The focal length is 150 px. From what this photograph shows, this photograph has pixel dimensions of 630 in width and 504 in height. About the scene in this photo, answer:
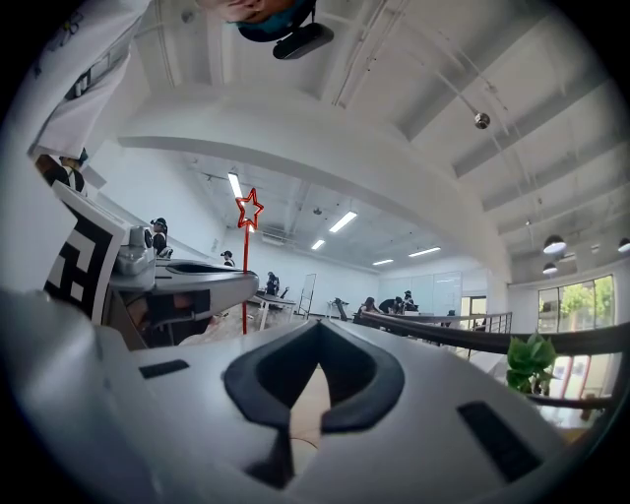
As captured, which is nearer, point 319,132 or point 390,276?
point 319,132

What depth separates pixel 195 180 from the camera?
123.52 inches

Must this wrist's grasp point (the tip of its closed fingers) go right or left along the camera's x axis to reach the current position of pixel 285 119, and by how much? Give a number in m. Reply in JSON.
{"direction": "left", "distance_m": 0.321}

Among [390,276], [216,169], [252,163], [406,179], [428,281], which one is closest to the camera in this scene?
[252,163]

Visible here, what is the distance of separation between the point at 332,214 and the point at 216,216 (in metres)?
4.04

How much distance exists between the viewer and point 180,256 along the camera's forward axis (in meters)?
3.28

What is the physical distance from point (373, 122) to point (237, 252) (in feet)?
18.66

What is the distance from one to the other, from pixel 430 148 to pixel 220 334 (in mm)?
4905

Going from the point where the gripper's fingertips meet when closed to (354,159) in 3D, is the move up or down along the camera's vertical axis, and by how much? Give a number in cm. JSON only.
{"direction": "up", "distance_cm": 99.3}

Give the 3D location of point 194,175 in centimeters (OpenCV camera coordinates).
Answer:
(-324.7, -196.8, 304.1)

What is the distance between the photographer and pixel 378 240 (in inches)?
221.95

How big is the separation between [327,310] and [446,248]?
4.93 m

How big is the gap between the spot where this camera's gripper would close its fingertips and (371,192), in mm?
1543

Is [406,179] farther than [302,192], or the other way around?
[302,192]

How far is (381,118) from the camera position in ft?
5.61

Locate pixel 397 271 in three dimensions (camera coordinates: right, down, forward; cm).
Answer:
(342.1, 91.5, 583.1)

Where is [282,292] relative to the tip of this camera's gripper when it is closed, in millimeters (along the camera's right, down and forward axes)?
(-1355, 1645, 5520)

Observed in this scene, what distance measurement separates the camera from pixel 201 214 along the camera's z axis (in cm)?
381.0

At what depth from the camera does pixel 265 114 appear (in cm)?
121.6

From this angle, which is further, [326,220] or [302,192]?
[326,220]

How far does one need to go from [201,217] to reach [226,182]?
1.52 metres

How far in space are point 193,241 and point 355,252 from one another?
6.00 meters

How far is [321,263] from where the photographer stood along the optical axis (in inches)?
236.75

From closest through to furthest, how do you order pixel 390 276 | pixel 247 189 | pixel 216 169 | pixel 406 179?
pixel 406 179
pixel 216 169
pixel 247 189
pixel 390 276

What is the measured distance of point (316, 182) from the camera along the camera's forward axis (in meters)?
1.43

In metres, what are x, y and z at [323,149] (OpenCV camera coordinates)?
(0.066, -0.998, 1.307)

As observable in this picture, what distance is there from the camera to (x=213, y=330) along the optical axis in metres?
2.16
